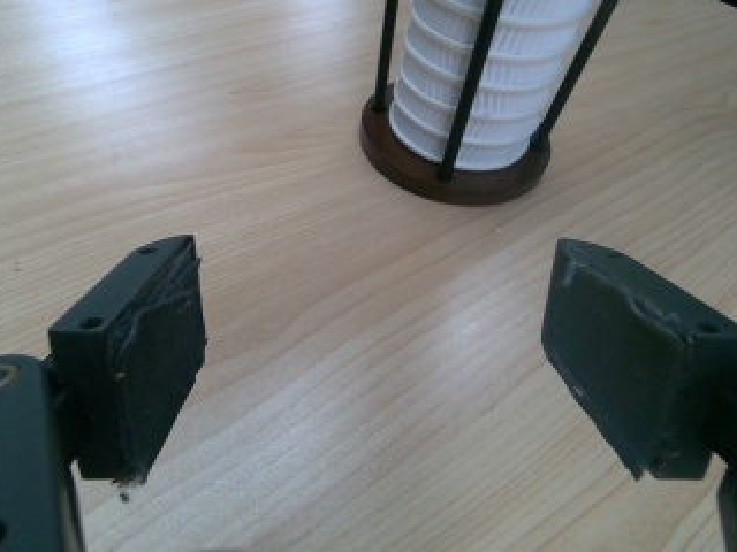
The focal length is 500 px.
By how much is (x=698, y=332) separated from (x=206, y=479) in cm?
14.7

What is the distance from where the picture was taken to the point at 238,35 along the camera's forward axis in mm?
349

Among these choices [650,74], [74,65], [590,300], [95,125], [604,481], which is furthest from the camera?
[650,74]

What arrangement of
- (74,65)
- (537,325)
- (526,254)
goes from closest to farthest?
1. (537,325)
2. (526,254)
3. (74,65)

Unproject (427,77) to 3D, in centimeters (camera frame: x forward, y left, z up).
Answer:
(23.6, -2.7, 9.4)

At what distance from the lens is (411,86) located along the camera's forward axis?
9.69 inches

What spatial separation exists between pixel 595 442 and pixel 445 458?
57 millimetres

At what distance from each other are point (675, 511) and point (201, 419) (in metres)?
0.17

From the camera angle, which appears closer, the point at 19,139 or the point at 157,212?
the point at 157,212

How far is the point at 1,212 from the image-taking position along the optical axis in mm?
222

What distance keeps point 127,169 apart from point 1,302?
0.297 feet

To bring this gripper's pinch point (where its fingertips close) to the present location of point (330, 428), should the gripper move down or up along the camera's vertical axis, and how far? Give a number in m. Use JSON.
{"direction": "down", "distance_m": 0.047}

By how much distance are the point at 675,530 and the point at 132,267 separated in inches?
7.42

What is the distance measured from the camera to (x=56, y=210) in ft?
0.74

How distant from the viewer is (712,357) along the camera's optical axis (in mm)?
70

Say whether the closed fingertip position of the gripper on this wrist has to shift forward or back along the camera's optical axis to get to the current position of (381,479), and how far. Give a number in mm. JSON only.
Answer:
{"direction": "forward", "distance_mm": 55}

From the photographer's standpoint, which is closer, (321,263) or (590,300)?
(590,300)

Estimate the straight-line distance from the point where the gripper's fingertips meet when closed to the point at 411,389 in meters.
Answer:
0.09

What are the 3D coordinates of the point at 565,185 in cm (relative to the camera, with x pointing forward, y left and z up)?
(28.2, -10.9, 5.0)

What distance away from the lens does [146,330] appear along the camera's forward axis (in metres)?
0.08

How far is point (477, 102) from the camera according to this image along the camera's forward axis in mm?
232

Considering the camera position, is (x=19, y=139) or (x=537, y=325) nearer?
(x=537, y=325)

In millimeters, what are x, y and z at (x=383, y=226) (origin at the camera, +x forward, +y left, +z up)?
(245, -7, 24)

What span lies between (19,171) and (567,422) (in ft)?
0.91

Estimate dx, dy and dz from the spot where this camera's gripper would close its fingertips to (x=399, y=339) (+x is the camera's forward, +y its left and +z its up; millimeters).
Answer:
(92, -9, -18)

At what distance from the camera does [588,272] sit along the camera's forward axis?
0.09 metres

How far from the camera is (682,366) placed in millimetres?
71
